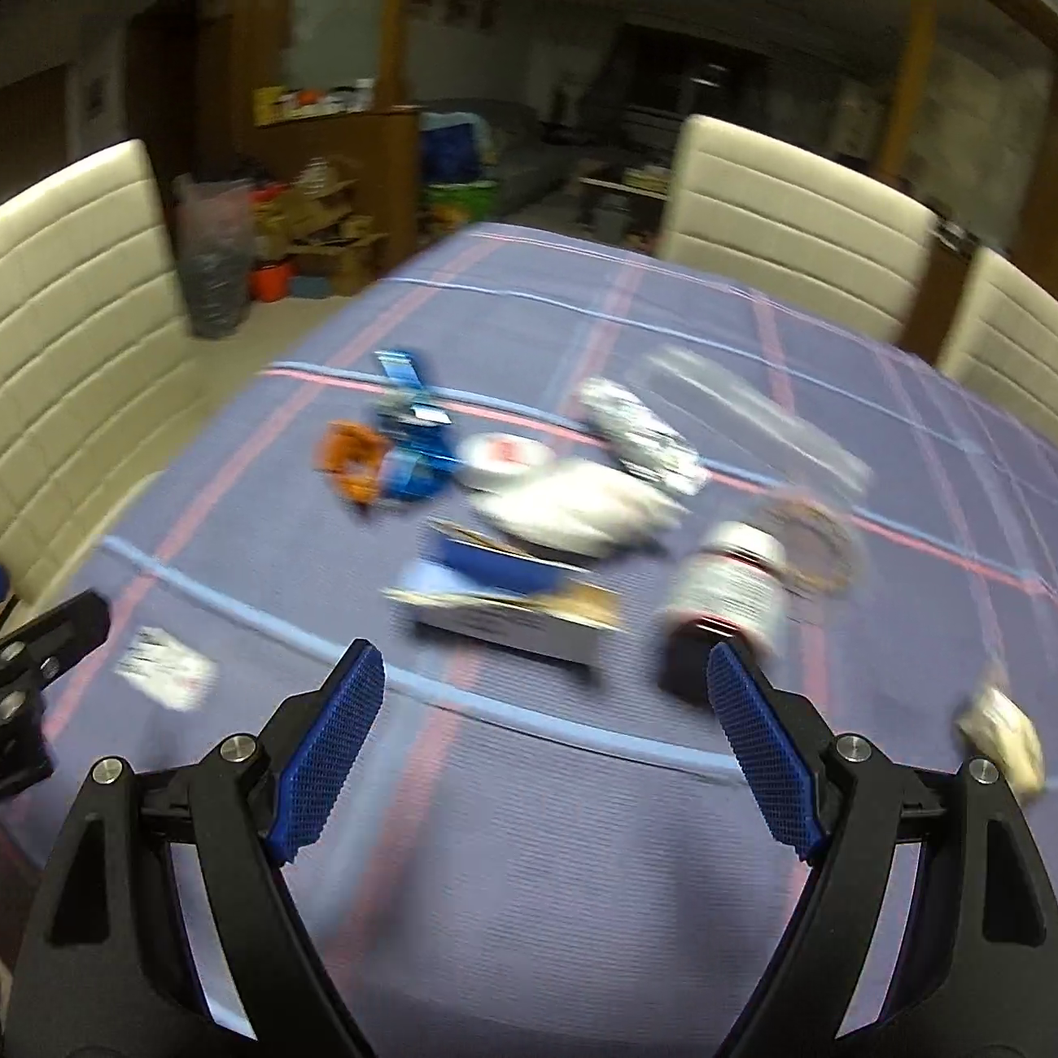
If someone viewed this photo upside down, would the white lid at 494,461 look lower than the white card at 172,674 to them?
yes
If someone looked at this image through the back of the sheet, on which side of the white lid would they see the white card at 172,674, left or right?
right
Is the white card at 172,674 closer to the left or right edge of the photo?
left
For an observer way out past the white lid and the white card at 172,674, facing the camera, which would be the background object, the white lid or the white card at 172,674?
the white card
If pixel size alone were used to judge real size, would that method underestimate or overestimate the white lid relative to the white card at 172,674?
underestimate
